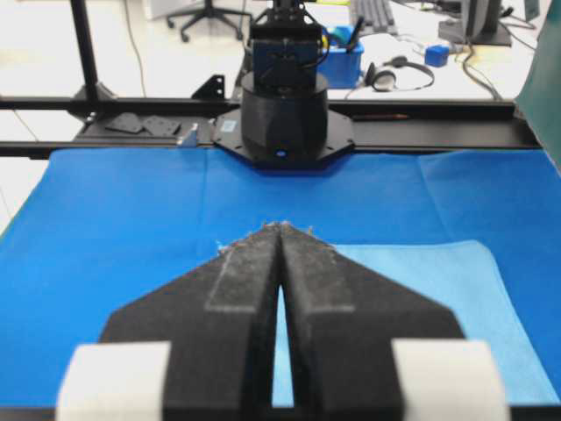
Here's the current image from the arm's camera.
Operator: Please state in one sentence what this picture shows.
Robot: The picture shows a black gripper with white tips above a light blue cloth spread on a blue-covered work surface, with a black robot base behind it.
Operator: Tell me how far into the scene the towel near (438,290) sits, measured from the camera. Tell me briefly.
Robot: Roughly 3.9 inches.
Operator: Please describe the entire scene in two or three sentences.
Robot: A black gripper with white tips extends over a work surface covered by a blue cloth, with a lighter blue cloth lying flat on top of it towards the right. Behind the cloth, the black base of what appears to be a robot arm is mounted on a dark frame. In the background are a headset, some cables, blue objects and the base of an office chair on a pale floor.
